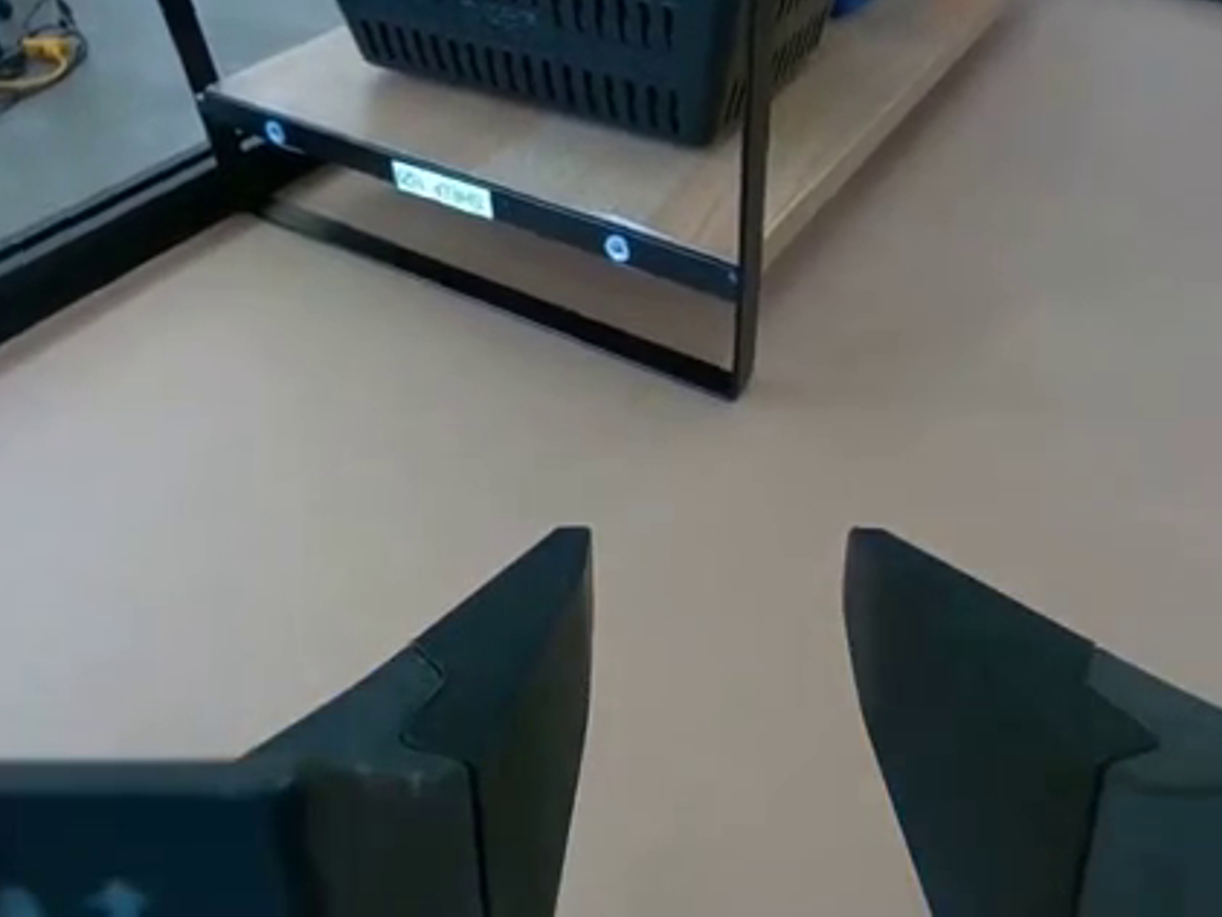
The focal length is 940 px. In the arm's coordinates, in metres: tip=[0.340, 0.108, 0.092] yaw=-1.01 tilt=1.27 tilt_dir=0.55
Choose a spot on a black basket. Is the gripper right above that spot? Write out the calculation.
Black basket: pixel (584, 21)
Spot straight below the gripper: below the picture
Error right in the picture ≈ -0.024 m
Error up in the picture ≈ 0.198 m
Picture right, in the arm's axes = (cos(yaw), sin(yaw)) = (cos(-1.01), sin(-1.01)) = (0.532, -0.847)
Picture up, in the arm's axes = (-sin(yaw), cos(yaw)) = (0.847, 0.532)
Move = error right · picture right + error up · picture up = -0.024 · (0.532, -0.847) + 0.198 · (0.847, 0.532) = (0.155, 0.126) m
Goal = tip + move = (0.340, 0.108) + (0.155, 0.126) = (0.495, 0.234) m
Distance to move = √(0.155² + 0.126²) = 0.200 m
Lined up (within 0.02 m)? 0.200 ≥ 0.02, so no
